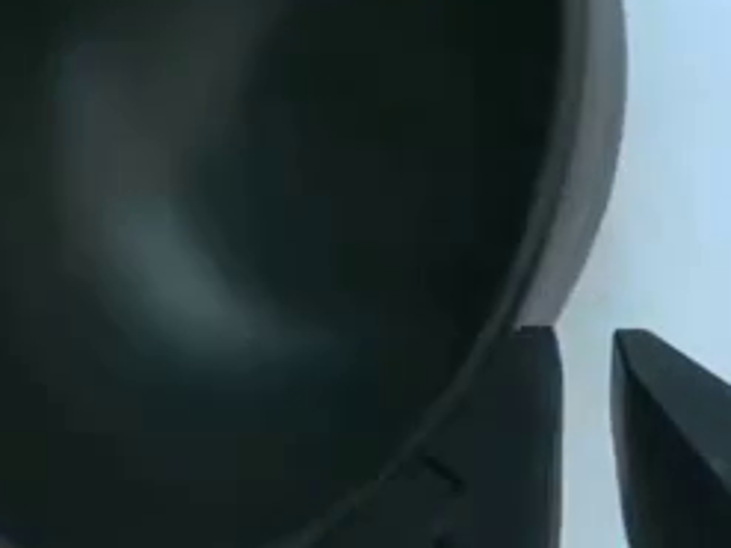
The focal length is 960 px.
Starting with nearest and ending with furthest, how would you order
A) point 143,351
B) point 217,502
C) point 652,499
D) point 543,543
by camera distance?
point 543,543, point 652,499, point 217,502, point 143,351

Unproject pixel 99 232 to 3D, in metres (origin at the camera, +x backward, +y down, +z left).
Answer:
(-0.196, -0.008, 0.050)

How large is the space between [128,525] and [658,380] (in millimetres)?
99

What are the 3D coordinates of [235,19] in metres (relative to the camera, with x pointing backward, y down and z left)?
(-0.192, -0.050, 0.025)

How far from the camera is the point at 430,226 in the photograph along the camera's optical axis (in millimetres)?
171

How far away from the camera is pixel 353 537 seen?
0.064 meters

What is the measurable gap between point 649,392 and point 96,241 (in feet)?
0.436

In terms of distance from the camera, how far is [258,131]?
0.191m

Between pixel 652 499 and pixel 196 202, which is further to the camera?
pixel 196 202

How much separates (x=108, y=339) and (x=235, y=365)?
0.025m

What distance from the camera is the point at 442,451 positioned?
7.5 cm

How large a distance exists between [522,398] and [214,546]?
0.084m

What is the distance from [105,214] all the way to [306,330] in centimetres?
4.7

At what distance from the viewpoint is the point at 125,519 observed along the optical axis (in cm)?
16.1

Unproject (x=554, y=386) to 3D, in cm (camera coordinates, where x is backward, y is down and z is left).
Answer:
(-8.8, 1.0, -1.8)

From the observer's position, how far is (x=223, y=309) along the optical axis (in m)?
0.189

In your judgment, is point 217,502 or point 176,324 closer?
point 217,502

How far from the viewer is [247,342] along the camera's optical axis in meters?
0.185

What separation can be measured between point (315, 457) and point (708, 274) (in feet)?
0.251

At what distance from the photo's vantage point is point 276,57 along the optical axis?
189 millimetres

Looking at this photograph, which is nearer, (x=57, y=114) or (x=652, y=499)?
(x=652, y=499)

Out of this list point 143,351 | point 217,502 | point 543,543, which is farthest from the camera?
point 143,351

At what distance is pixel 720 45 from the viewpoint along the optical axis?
167 mm
